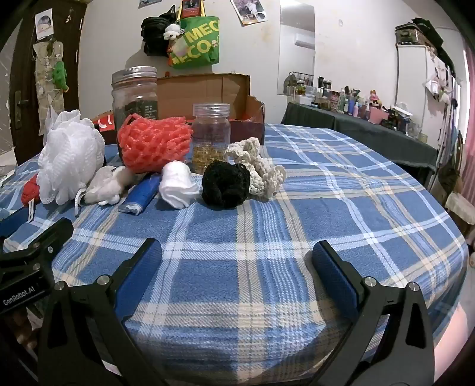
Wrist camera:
- Width of the black woolly scrunchie please. Give it in cm.
- approximately 3.9 centimeters
- In three-dimensional space, how far apart are the brown cardboard box at x=177, y=93 and the white cloth at x=177, y=189? Give it in cm.
- approximately 45.0 centimeters
- Looking at this photo, what's the depth of the brown cardboard box at x=177, y=93? Give it in cm.
- approximately 46.6 centimeters
